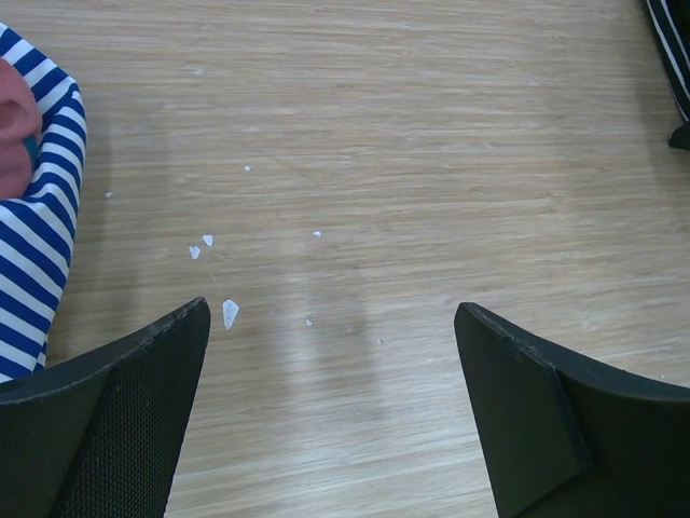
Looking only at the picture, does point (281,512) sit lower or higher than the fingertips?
Point (281,512) is lower in the picture.
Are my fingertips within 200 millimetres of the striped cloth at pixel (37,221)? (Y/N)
Y
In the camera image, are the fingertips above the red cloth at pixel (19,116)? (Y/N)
N.
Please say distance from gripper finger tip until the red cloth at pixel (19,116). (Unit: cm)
13.8 centimetres from the fingertips.
